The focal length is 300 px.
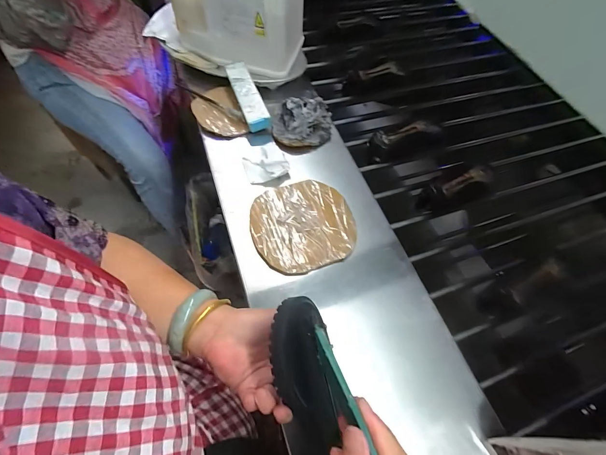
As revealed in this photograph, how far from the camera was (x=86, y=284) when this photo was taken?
0.639 feet

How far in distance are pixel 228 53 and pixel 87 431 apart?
614mm

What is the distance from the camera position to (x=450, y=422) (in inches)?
13.73

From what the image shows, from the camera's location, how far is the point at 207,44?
58.5 cm

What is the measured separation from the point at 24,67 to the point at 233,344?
0.995 metres

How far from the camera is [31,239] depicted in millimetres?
171

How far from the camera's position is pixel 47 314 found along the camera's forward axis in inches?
6.71

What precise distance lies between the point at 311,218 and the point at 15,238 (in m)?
0.331

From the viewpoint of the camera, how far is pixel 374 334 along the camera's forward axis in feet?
1.363

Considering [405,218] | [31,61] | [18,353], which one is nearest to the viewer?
[18,353]

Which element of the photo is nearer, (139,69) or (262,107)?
(262,107)

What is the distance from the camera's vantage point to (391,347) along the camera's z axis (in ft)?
1.324

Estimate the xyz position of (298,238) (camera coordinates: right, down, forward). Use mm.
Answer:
(-7, 16, 428)

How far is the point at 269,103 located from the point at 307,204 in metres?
0.282

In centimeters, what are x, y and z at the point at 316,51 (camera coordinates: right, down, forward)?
(3.6, -45.9, 77.0)

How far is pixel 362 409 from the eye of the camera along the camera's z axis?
0.651 feet

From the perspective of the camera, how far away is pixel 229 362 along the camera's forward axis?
0.295 m

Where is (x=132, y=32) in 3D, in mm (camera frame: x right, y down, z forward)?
(-485, -556, 840)

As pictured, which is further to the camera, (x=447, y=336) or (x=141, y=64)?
(x=141, y=64)

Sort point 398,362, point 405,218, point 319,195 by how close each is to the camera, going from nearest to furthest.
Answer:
point 398,362
point 319,195
point 405,218

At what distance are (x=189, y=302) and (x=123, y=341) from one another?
0.107 m

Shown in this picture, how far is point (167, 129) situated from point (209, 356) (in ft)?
3.451

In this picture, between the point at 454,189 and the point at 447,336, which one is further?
the point at 454,189
